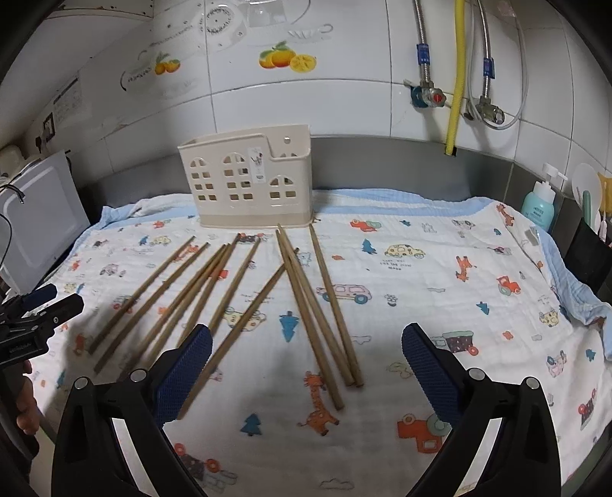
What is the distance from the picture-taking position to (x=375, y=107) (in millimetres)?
346

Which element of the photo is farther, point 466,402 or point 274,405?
point 274,405

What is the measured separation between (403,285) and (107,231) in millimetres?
609

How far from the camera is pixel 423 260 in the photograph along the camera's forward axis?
0.272 meters

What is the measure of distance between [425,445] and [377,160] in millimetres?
421

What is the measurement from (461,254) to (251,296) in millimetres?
278

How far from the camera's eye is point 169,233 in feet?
1.197

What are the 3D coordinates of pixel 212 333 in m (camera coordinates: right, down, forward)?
(-0.091, 0.071, 0.210)

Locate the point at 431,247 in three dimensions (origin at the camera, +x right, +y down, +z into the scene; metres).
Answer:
(0.173, -0.018, 0.291)

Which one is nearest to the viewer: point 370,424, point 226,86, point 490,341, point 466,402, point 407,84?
point 466,402

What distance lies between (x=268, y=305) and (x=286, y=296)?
2.1 cm

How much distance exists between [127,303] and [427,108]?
57.6 centimetres

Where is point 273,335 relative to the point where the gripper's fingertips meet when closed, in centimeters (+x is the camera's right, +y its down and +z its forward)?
(-3.0, 3.3, 7.7)

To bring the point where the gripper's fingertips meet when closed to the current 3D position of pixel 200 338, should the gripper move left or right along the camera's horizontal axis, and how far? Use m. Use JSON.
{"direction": "left", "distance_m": 0.048}

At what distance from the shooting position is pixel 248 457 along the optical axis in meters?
0.120

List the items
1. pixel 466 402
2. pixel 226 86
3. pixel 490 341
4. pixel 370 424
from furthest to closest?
pixel 226 86 > pixel 490 341 > pixel 370 424 > pixel 466 402

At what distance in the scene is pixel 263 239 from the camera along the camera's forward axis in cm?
32.5

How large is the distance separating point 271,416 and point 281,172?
10.89 inches

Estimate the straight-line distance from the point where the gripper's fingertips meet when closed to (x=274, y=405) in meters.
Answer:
0.083

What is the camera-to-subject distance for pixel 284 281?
0.853 feet

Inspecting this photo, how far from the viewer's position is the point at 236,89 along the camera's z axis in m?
0.337

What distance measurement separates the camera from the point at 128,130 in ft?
1.205

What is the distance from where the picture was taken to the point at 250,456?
0.121 m

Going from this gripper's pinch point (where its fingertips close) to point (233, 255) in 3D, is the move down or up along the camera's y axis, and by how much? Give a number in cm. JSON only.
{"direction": "up", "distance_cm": 4.2}

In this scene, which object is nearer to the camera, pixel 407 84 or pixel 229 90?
pixel 407 84

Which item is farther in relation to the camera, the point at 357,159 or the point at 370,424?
the point at 357,159

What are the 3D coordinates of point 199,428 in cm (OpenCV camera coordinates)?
(-8.3, 13.2, 13.5)
